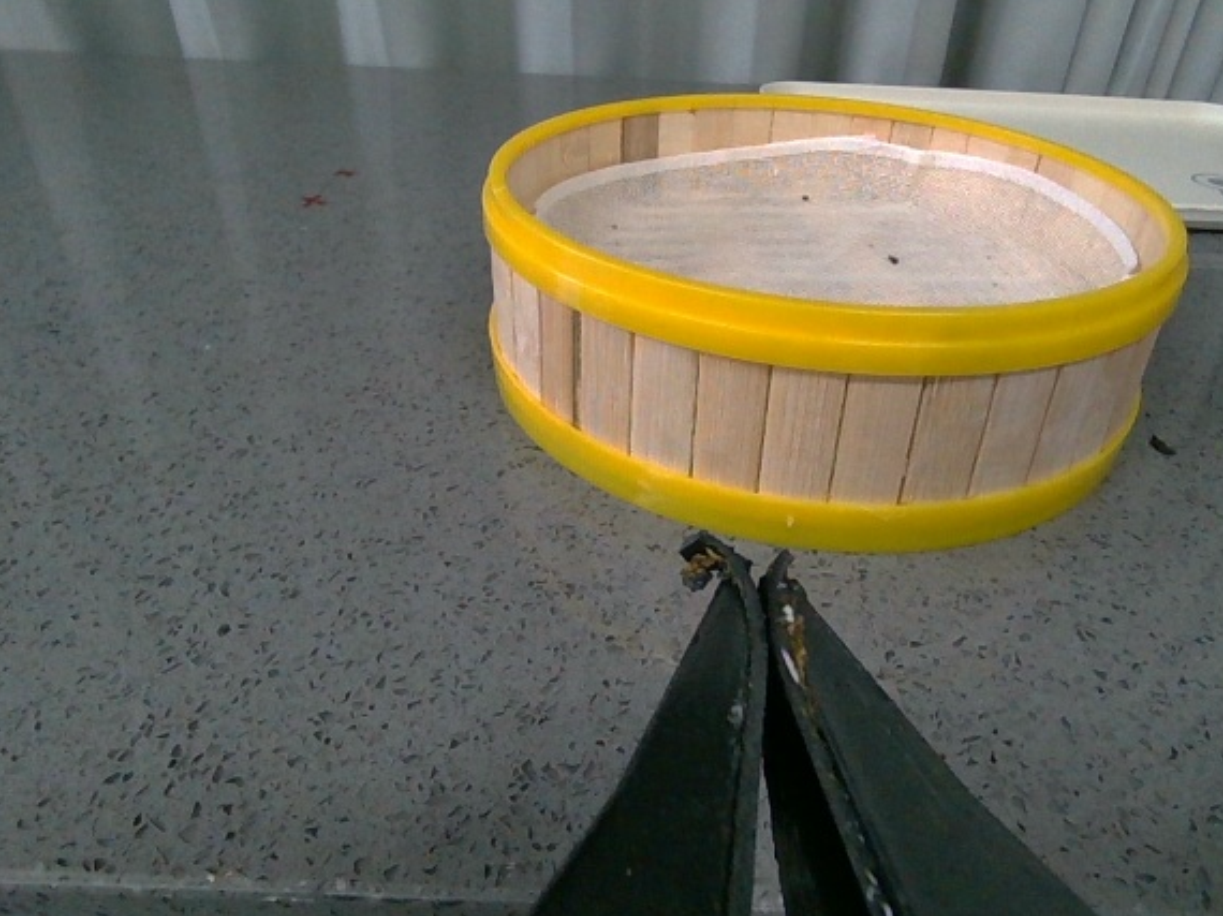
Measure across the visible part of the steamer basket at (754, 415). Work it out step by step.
True size ≈ 18.0 cm
Edge pixels: (494, 287), (1147, 359)
Size in the image = √((1147 - 494)² + (359 - 287)²) = 657 px
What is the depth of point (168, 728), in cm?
16.7
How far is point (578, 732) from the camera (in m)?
0.172
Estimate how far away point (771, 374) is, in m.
0.199
